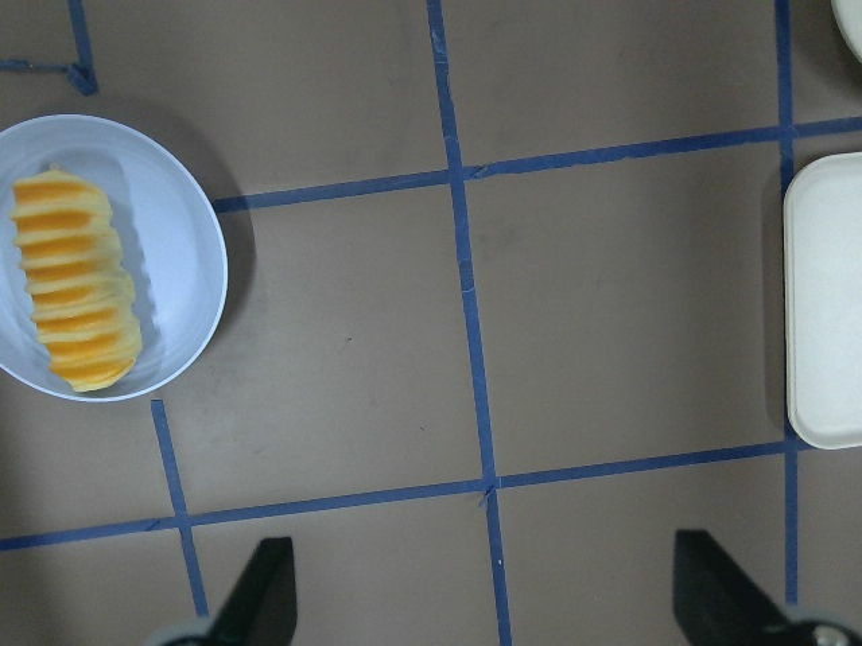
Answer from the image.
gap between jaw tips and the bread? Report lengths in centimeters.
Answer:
36.7 centimetres
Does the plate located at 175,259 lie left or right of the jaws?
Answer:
Left
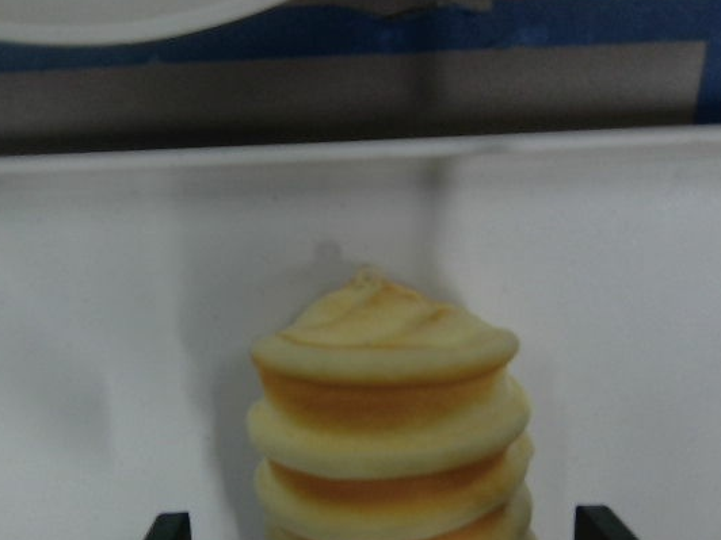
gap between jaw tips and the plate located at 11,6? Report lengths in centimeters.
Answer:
13.7 centimetres
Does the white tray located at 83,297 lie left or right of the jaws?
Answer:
Left
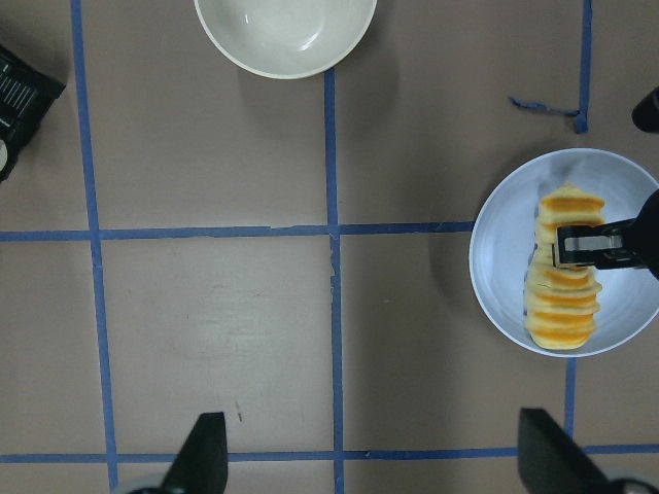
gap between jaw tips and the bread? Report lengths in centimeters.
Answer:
33.8 centimetres
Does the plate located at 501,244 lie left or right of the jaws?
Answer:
Right
